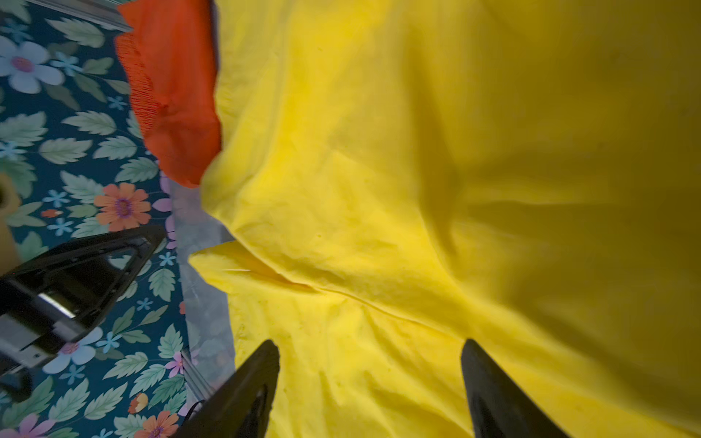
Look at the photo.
### Taking depth into account, what's the distance between the point at x=605, y=161 and the point at x=632, y=140 in inches? Number only.
0.4

### does the point at x=650, y=183 exceed 1.4 in in distance from the camera
yes

### Tell me: the point at x=234, y=148 or the point at x=632, y=140, which is nearer the camera?
point at x=632, y=140

### Verify: the point at x=631, y=287 has smaller depth from the camera than the point at x=213, y=38.
yes

